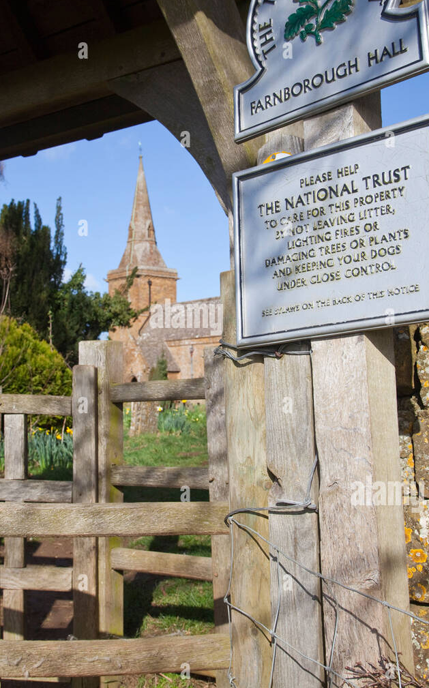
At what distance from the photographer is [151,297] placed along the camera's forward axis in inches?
1687

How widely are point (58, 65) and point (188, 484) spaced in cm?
292

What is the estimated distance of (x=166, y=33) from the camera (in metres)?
3.92

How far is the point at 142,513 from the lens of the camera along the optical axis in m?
2.33

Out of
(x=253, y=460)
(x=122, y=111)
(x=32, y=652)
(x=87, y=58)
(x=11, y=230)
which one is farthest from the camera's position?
(x=11, y=230)

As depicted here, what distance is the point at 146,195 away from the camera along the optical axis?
44.8 m

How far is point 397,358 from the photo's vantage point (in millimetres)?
2881

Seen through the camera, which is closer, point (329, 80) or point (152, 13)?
point (329, 80)

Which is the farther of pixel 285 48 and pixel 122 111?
pixel 122 111

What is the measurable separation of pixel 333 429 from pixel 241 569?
2.29ft

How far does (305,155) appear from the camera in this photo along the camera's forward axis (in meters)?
2.50

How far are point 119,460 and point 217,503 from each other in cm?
191

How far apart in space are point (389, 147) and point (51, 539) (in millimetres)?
5594

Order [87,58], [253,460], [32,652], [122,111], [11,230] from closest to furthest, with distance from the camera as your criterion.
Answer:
1. [32,652]
2. [253,460]
3. [87,58]
4. [122,111]
5. [11,230]

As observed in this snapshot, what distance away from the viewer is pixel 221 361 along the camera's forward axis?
11.7ft

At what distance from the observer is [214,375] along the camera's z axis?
3639 millimetres

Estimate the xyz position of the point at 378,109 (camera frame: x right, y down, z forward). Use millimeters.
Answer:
(612, -876, 2545)

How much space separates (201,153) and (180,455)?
6.99 metres

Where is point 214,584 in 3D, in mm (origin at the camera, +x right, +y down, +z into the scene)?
(-1, 1374, 3839)

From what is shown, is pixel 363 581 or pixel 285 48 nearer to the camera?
pixel 363 581

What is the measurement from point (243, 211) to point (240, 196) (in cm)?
6

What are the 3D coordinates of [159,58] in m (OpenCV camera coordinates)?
(-0.33, -1.68, 3.96)

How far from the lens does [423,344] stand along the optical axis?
9.28 feet
